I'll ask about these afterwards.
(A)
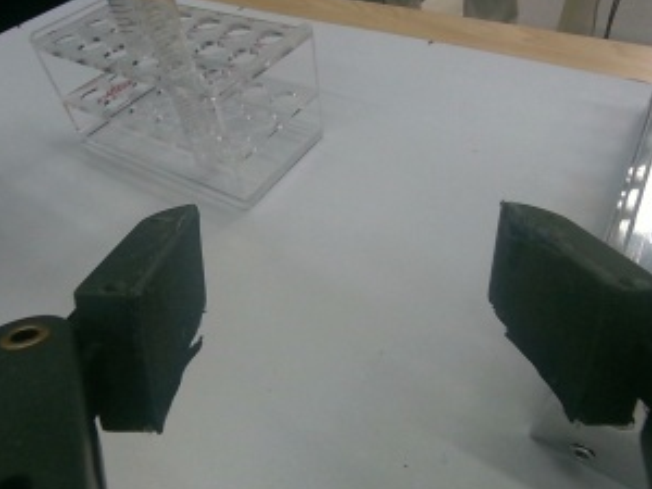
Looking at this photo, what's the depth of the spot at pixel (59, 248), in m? It's 0.258 meters away.
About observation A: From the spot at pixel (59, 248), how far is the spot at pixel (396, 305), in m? 0.186 meters
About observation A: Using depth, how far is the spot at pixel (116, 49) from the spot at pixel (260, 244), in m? 0.143 meters or so.
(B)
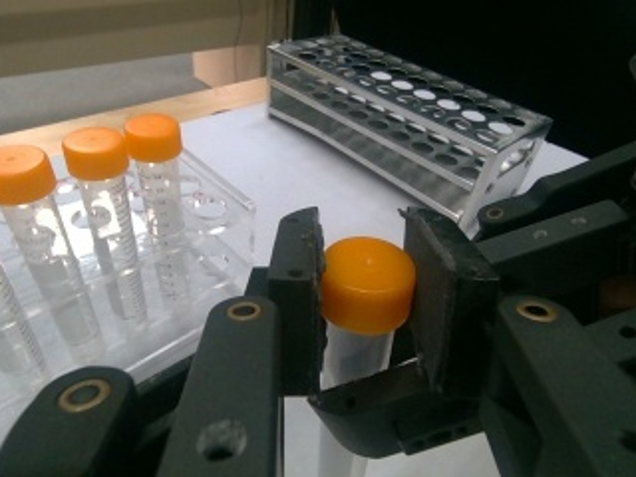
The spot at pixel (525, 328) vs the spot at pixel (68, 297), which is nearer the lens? The closer one is the spot at pixel (525, 328).
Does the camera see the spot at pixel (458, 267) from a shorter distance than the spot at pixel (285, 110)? Yes.
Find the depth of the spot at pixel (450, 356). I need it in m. It's roughly 0.078 meters from the lens.
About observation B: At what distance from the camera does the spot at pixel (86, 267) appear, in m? That's 0.176 meters.
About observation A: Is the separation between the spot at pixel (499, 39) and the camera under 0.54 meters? Yes.
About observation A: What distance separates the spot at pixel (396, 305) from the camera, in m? Its depth is about 0.219 meters.
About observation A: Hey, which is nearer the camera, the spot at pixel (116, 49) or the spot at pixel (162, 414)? Looks like the spot at pixel (162, 414).
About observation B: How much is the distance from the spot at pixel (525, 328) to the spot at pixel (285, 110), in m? 0.403 meters or so.
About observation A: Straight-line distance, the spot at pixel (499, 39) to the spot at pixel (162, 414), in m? I'd say 0.444 meters.
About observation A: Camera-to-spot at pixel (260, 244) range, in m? Somewhere near 0.250 meters.
